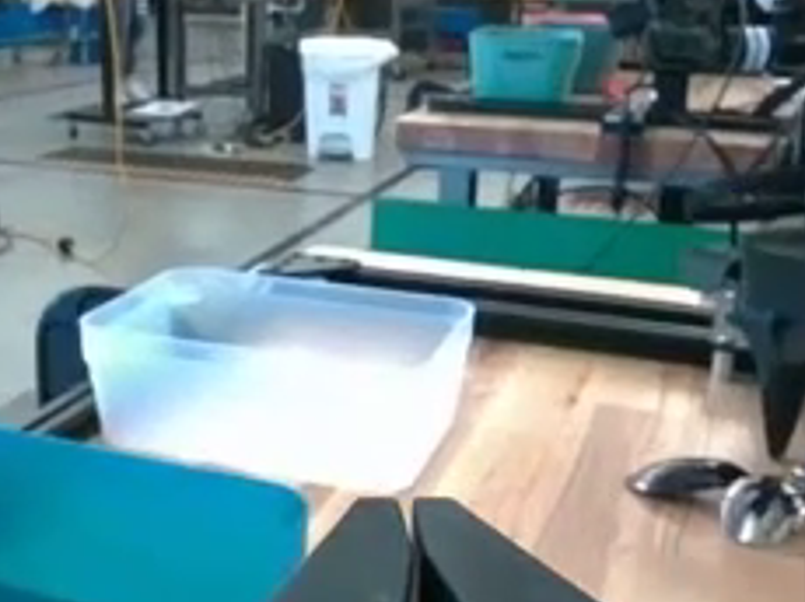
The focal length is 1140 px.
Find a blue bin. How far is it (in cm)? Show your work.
Location: (523, 54)
Edges: (470, 63), (579, 63)
Apparent size = 579 − 470 = 109 px
Real size ≈ 18.0 cm
Distance = focal length × real size / apparent size = 1140 × 18.0 / 109 = 188.3 cm
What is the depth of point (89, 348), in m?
0.581
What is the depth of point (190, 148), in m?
5.426
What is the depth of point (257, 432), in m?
0.565
